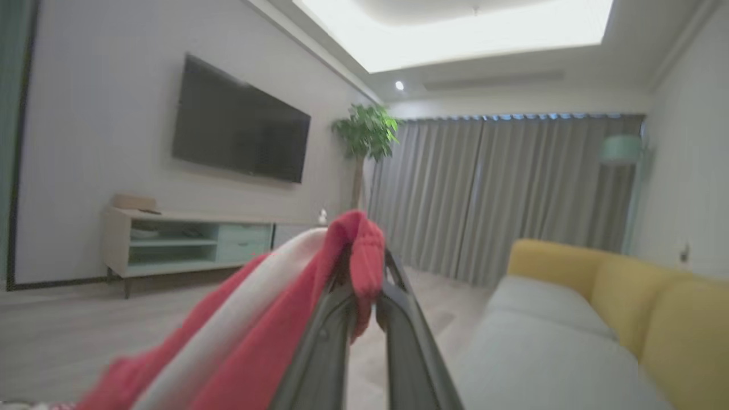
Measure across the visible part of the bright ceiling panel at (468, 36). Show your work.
Real size ~ 225.7 cm
Edges: (330, 36), (603, 36)
Apparent size = 603 - 330 = 273 px
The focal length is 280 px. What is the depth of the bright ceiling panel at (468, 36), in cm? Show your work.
Distance = focal length * real size / apparent size = 280 * 225.7 / 273 = 231.5 cm
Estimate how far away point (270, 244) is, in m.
2.367
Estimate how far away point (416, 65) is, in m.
2.986
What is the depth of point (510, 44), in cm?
234.4
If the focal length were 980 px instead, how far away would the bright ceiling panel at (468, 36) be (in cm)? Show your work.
Distance = focal length * real size / apparent size = 980 * 225.7 / 273 = 810.2 cm
